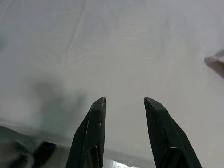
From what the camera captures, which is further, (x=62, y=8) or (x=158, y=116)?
(x=62, y=8)

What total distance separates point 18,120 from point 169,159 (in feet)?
1.088

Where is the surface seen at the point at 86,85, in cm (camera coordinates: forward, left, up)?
(32.6, 5.6, -0.3)

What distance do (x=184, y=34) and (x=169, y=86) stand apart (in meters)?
0.164

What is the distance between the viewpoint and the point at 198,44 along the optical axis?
0.377 metres

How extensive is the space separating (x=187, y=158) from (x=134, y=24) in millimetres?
392

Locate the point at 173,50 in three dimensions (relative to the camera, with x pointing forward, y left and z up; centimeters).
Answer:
(36.6, -15.5, 8.3)

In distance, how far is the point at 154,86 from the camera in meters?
0.327

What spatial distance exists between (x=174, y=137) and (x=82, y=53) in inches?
12.70

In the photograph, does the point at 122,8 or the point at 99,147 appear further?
the point at 122,8

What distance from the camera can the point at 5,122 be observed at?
31.8 centimetres

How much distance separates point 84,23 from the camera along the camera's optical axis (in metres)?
0.398

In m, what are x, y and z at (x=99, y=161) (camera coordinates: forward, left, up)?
(0.072, 0.006, -0.038)

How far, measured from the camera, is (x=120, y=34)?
384 mm

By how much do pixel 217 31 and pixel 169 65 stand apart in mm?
190

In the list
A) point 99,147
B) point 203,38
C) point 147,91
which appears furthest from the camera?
point 203,38

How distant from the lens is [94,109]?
0.287ft

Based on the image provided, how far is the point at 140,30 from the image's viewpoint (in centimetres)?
39.1

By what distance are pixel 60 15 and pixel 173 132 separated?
17.20 inches

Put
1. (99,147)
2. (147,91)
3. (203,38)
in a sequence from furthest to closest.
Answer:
(203,38), (147,91), (99,147)

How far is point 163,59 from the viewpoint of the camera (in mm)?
355

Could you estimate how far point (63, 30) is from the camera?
0.389m
